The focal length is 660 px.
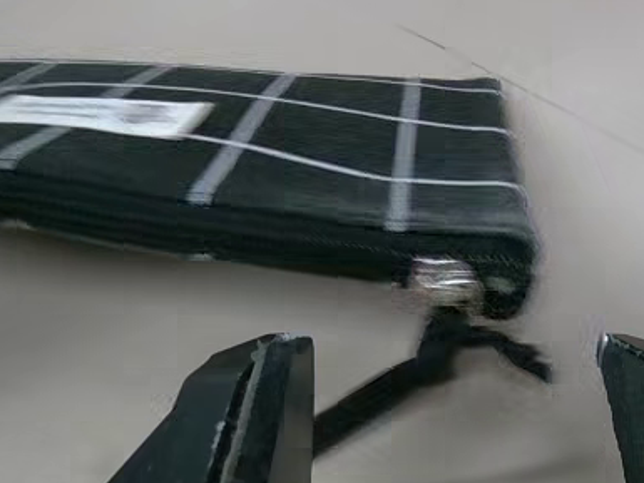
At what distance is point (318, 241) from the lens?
0.461ft

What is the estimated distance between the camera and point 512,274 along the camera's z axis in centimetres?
12.9

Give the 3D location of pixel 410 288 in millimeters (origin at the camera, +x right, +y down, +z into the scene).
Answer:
(18, 10, 135)

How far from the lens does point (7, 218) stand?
0.16 m

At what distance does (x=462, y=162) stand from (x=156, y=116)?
8.2 centimetres

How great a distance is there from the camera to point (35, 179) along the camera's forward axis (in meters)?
0.16

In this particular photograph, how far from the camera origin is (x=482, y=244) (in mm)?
132

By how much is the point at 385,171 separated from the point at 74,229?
0.07m

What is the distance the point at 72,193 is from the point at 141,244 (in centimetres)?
1.9

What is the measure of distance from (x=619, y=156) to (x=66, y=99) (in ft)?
0.58

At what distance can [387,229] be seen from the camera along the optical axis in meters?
0.14

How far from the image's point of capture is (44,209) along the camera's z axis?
0.16m

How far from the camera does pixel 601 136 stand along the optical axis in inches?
9.20

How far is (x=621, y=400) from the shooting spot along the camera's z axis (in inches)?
3.60

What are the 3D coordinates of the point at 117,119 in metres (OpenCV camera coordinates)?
(-0.053, -0.032, 0.180)

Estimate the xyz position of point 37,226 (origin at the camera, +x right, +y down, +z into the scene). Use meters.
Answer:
(-0.066, -0.003, 0.161)

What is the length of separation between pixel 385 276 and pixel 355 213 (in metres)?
0.01
